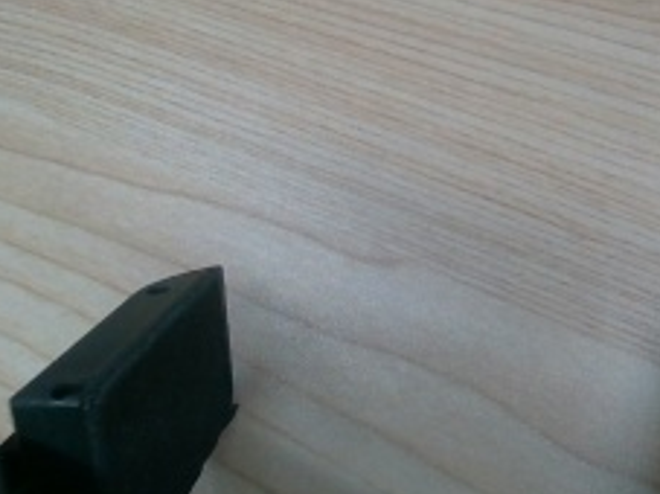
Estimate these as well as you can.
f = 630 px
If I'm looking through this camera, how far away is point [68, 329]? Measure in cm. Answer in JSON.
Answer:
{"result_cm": 11.4}
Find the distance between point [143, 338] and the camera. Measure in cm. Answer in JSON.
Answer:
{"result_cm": 6.9}
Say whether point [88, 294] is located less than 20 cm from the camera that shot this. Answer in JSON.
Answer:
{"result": true}
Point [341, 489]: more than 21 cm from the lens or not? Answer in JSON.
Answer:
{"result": false}
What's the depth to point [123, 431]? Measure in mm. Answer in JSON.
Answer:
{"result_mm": 63}
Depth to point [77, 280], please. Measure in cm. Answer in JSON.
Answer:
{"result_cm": 11.9}
